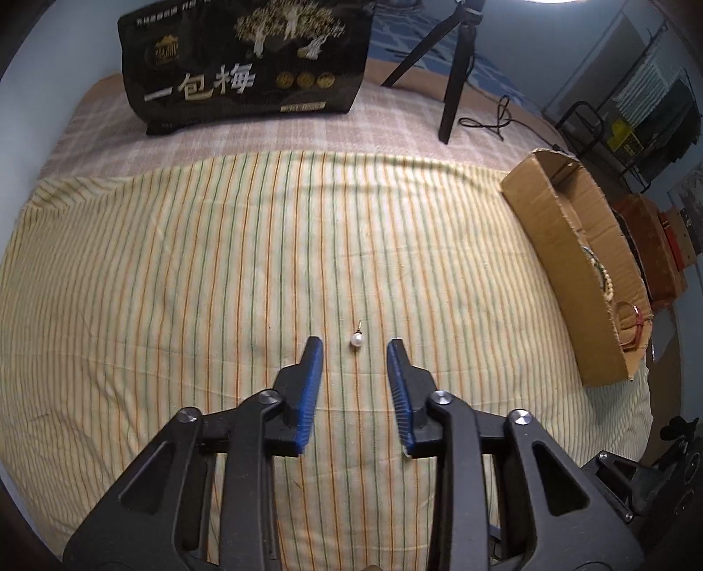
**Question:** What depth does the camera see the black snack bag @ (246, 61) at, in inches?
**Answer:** Estimated at 6.8 inches.

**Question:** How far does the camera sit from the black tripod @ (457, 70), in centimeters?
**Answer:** Maybe 22.7 centimeters.

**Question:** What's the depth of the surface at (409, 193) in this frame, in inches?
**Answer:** Around 9.0 inches.

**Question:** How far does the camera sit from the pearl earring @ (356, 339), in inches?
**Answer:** Estimated at 6.7 inches.

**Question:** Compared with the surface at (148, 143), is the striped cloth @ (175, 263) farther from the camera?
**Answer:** No.

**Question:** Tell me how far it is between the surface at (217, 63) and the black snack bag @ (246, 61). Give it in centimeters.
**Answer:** roughly 2.8 centimeters

